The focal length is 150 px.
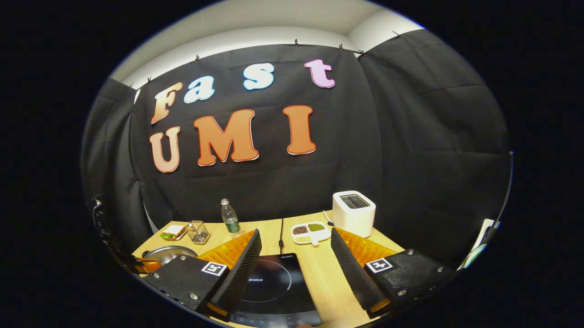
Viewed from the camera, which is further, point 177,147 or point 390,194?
point 390,194

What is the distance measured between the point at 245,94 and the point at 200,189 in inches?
27.17

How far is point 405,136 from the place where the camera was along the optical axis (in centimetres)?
67.5

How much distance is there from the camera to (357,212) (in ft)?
1.42

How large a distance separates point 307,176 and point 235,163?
419 millimetres

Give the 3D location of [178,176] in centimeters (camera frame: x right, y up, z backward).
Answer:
(-70.5, -6.4, -69.1)

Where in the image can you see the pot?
[169, 253]

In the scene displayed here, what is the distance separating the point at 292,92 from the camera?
764mm

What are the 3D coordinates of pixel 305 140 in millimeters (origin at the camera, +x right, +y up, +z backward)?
(73, 179, -814)

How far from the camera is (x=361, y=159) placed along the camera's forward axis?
2.852ft

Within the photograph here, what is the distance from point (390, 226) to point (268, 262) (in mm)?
857

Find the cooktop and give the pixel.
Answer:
(273, 284)

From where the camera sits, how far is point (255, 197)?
0.80m

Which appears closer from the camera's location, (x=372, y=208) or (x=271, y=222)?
(x=372, y=208)

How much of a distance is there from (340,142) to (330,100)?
0.32m

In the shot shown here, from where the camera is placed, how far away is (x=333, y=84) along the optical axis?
79.4cm

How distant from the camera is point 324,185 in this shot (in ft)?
2.84

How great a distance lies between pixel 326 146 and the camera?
0.84 meters
